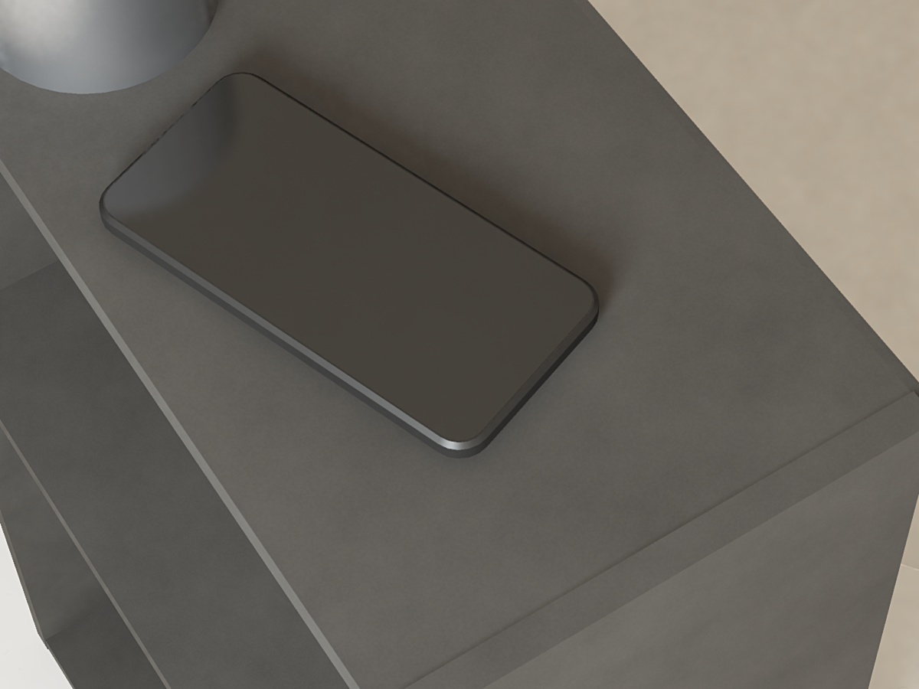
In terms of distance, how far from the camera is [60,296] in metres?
1.181

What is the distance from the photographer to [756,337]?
78.7 centimetres

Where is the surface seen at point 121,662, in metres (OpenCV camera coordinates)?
(-0.183, 0.172, 1.434)

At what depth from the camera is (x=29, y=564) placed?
54.10 inches

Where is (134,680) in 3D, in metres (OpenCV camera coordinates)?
(-0.175, 0.181, 1.428)

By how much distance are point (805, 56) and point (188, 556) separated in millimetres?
1841

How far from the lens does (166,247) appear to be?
798mm

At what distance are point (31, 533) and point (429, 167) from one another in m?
0.589

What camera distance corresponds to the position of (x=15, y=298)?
3.874ft

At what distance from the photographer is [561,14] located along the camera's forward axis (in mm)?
855

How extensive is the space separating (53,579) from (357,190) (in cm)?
64.1

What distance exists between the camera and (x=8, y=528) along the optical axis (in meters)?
1.337

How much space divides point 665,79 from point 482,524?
2.110 meters

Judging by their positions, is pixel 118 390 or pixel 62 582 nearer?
pixel 118 390

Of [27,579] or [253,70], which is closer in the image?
[253,70]

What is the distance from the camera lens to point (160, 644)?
1088mm

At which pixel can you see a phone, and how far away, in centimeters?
(351, 262), 79.4 centimeters

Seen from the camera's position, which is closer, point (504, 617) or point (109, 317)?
point (504, 617)
